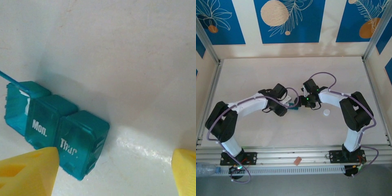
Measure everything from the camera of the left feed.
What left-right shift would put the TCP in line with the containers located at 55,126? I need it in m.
left 0.039 meters
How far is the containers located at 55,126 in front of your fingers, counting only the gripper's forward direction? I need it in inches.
0.6 inches
